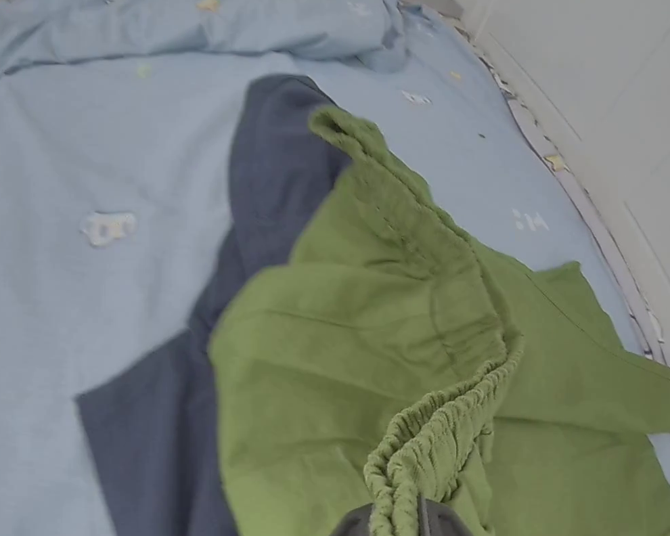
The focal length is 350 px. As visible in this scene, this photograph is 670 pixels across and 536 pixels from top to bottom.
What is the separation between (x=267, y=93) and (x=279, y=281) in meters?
0.283

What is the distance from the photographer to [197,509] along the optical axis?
146 mm

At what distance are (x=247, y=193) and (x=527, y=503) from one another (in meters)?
0.306

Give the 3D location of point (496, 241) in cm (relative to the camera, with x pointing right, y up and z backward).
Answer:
(16.0, 3.0, -33.2)

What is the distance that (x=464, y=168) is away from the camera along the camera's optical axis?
40.1cm

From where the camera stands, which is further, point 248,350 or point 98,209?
point 98,209

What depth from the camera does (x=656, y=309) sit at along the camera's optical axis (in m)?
0.309

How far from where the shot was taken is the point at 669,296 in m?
0.297

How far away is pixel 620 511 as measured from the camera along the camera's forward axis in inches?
6.44

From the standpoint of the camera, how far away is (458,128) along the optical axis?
1.512ft

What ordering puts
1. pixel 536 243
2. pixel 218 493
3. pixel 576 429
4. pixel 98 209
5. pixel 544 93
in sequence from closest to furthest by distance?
pixel 218 493, pixel 576 429, pixel 98 209, pixel 536 243, pixel 544 93

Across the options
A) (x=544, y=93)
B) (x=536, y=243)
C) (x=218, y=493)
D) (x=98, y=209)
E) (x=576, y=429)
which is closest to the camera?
(x=218, y=493)

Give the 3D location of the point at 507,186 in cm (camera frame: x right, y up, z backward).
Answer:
(20.8, 10.6, -39.9)

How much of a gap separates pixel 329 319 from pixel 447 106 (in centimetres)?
45.3

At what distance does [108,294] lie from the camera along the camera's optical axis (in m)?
0.230

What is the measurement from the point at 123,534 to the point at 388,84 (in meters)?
0.575

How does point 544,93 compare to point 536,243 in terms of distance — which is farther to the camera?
point 544,93

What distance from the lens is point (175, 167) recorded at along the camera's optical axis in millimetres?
313

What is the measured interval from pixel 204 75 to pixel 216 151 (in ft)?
0.572

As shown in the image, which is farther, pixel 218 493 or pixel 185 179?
pixel 185 179

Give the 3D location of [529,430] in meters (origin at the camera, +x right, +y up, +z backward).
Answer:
(0.129, -0.106, -0.195)

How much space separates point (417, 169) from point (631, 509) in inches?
14.98

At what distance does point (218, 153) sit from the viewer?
1.092 feet
